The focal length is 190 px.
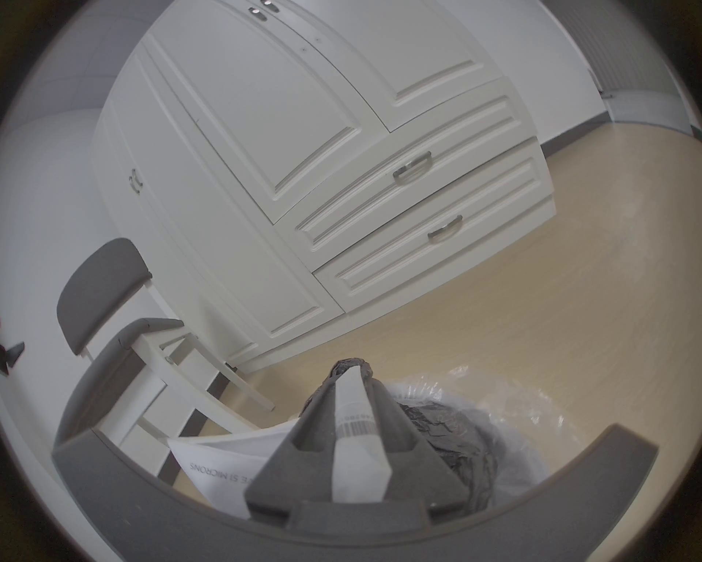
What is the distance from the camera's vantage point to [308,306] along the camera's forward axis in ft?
2.114

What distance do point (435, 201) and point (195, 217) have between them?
76.0cm

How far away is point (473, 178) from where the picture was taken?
40.4 centimetres

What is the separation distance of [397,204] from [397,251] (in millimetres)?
131

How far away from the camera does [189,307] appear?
72.5 centimetres

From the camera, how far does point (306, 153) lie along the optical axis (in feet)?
1.387

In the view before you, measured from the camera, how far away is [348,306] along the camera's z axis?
629 mm

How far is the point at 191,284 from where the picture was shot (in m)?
0.659

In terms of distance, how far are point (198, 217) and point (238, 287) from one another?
0.286 m

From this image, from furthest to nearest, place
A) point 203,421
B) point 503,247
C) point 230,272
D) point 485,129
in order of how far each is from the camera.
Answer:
point 203,421 > point 230,272 > point 503,247 > point 485,129

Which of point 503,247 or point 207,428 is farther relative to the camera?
point 207,428

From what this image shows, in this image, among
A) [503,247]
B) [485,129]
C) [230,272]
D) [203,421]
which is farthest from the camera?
[203,421]

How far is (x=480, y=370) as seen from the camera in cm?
29.4

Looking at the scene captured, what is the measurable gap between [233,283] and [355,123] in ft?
2.113

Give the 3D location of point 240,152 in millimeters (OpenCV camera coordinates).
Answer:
(-311, -361, 424)

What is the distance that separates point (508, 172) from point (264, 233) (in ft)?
2.370

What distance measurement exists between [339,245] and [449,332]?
0.364 metres

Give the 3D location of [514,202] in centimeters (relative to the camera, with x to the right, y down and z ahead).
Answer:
(46.3, -22.2, 41.1)

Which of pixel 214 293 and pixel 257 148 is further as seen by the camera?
pixel 214 293

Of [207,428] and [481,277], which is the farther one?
[207,428]

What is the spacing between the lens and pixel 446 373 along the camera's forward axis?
337 mm

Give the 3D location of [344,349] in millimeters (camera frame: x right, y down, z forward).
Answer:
(-24, 234, 626)

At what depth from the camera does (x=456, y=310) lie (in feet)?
1.499
